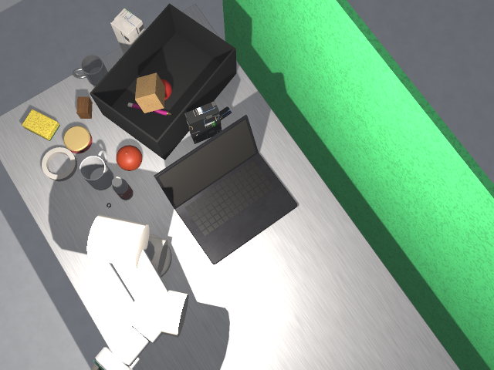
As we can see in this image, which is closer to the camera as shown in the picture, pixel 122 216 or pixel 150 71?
pixel 122 216

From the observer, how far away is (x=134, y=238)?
1.339 meters

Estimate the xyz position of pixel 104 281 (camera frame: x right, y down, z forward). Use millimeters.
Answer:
(-430, 292, 1776)

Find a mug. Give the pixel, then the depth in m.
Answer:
[95, 169], 1.864 m

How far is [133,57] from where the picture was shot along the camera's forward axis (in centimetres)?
183.8

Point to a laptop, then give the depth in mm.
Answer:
(225, 191), 1837 mm

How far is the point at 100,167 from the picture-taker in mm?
1865

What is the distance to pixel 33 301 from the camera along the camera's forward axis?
8.521ft

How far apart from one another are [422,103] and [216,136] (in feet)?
2.043

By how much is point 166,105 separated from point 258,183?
0.402 m

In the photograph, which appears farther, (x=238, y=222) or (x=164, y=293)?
(x=238, y=222)

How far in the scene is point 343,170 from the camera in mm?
2006

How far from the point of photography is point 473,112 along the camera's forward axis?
2.835 metres

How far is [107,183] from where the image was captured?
5.976 ft

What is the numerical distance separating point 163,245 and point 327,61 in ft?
2.247

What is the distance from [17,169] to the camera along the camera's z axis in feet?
6.127

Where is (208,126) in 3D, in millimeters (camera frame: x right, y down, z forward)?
(-119, -178, 1799)

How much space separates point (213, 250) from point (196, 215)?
0.123m

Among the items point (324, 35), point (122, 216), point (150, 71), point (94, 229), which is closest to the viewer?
point (94, 229)
